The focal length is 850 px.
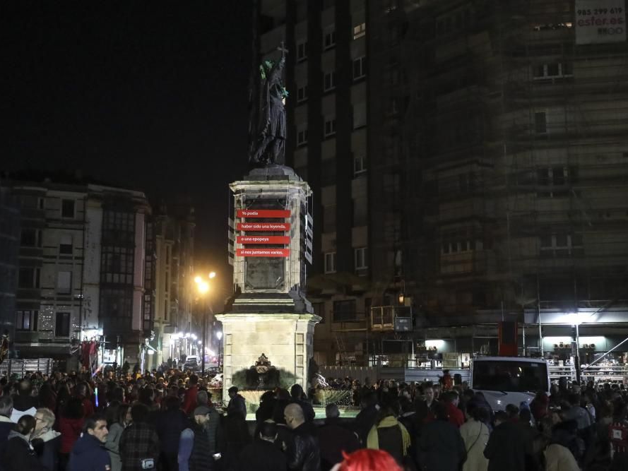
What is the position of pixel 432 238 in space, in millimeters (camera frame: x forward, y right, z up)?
(39855, 5535, -132)

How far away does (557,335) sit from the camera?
38.5 meters

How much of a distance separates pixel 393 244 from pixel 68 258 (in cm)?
3342

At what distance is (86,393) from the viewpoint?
15.7 m

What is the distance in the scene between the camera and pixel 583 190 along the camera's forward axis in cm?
3480

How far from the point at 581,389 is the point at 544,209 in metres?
16.1

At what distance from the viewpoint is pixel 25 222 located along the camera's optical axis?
66.8 meters

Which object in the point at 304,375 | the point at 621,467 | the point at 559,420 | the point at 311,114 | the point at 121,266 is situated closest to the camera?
the point at 621,467

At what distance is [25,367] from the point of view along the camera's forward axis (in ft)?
145

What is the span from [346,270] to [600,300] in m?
18.9

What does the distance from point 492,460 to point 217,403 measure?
13.9m

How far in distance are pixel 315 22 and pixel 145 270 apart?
103ft

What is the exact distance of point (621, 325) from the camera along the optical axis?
36.6 metres

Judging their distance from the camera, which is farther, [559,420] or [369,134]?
[369,134]

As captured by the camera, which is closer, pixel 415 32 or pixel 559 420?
pixel 559 420

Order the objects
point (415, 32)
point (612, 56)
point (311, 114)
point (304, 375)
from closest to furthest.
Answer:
point (304, 375) → point (612, 56) → point (415, 32) → point (311, 114)

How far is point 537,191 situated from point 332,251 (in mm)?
18539

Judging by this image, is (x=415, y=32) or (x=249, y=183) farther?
(x=415, y=32)

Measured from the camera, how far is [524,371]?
23.7m

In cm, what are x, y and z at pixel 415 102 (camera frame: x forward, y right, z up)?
(4204, 501, 657)

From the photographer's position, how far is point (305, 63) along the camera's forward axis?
183 feet

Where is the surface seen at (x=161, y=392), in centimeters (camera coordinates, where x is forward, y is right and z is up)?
(1789, -319, -329)

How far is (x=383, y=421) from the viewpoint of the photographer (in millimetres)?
11192
